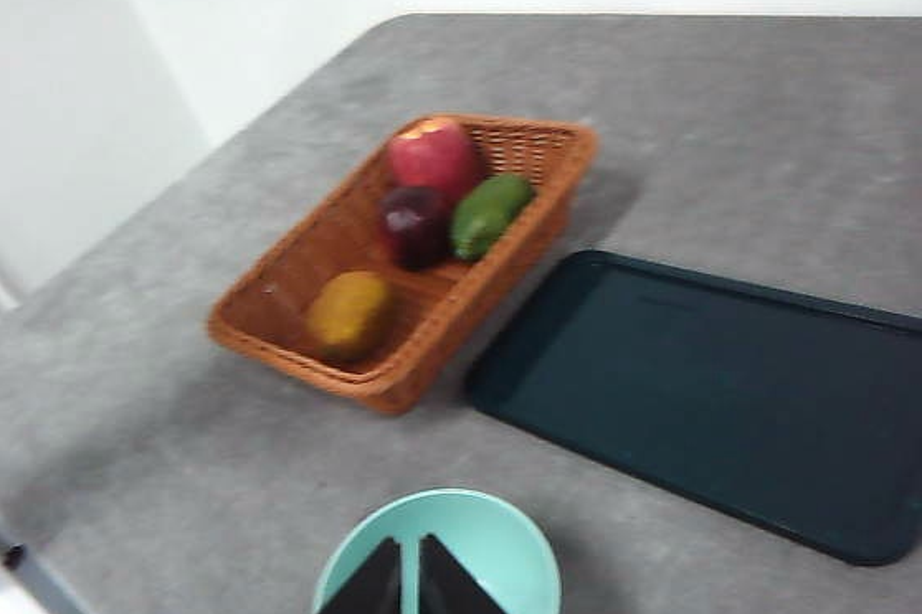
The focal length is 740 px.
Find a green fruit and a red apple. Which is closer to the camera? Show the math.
Green fruit: at (483, 215), depth ~ 53.2 cm
Red apple: at (432, 154), depth ~ 58.7 cm
Depths: 53.2 < 58.7
Closer to the camera: green fruit
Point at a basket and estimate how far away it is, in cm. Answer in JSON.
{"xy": [351, 245], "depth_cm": 62.6}
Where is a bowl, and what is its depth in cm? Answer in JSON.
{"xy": [489, 537], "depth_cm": 38.7}
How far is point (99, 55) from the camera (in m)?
1.292
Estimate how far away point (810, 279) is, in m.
0.478
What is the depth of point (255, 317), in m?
0.581
